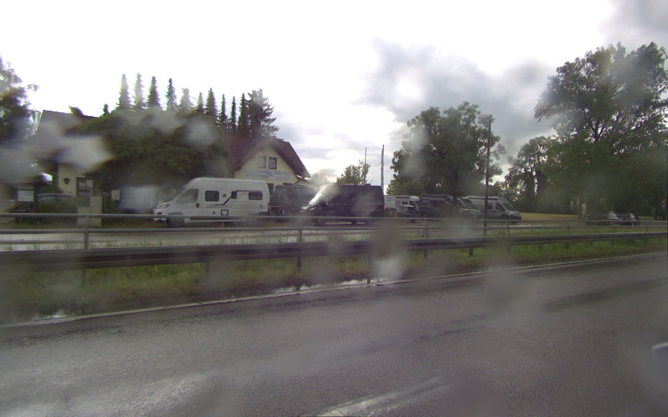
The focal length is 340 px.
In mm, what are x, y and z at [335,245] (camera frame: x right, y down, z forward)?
(-31, 765, 7966)

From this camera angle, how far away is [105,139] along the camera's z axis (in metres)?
18.4

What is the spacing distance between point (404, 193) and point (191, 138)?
30.0 meters

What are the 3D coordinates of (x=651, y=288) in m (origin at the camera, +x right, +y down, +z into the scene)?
(6.39, 1.52, 6.95)

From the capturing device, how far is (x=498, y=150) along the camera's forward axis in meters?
28.4

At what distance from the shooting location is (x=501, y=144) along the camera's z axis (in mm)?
28529

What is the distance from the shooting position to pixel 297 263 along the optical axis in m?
8.42

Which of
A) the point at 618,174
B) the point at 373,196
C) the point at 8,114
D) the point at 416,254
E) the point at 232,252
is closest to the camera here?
the point at 232,252

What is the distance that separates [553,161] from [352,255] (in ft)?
159

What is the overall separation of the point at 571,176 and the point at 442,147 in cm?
2634

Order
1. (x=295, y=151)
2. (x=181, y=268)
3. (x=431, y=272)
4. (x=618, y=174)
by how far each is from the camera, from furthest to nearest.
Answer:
(x=618, y=174) > (x=295, y=151) > (x=431, y=272) > (x=181, y=268)

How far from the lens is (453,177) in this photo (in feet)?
99.6

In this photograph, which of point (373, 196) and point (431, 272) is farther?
point (373, 196)

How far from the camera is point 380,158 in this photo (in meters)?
30.2

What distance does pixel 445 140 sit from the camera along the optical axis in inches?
1097

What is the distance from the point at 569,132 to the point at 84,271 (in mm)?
63129

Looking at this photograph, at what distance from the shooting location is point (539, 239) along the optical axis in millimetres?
12451

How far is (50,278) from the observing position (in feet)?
19.8

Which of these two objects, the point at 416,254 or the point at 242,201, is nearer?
the point at 416,254

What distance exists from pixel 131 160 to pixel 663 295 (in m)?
21.7

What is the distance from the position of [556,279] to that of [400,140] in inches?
930

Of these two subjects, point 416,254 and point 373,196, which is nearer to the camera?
point 416,254

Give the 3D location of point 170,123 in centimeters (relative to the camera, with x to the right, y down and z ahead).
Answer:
(-984, -500, 2032)
